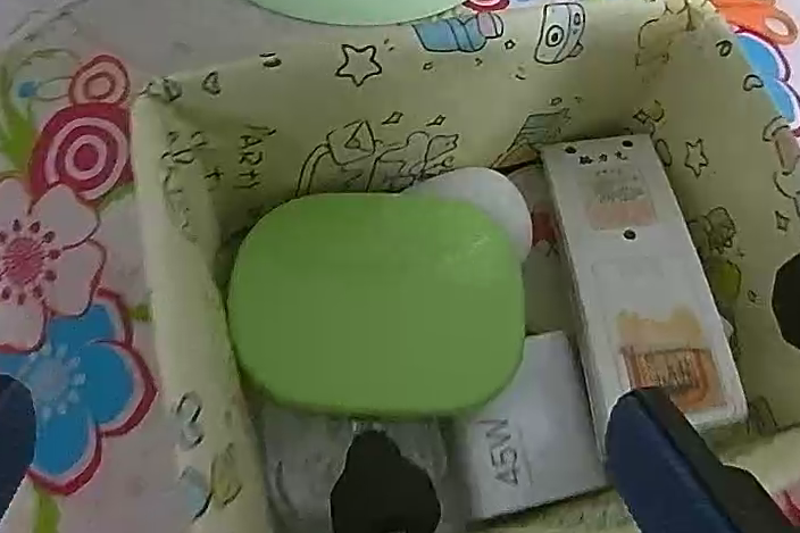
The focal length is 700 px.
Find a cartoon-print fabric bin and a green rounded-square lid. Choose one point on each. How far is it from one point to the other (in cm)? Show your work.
Cartoon-print fabric bin: at (356, 110), depth ≈ 20.9 cm
Green rounded-square lid: at (363, 305), depth ≈ 21.0 cm
Gap in the image plane ≈ 5.9 cm
Depth gap = 21.0 − 20.9 = 0.1 cm
Distance = √(gap in the image plane² + depth gap²) = √(5.9² + 0.1²) = 5.9 cm
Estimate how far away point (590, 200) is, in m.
0.230
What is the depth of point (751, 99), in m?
0.198
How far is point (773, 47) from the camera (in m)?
0.336
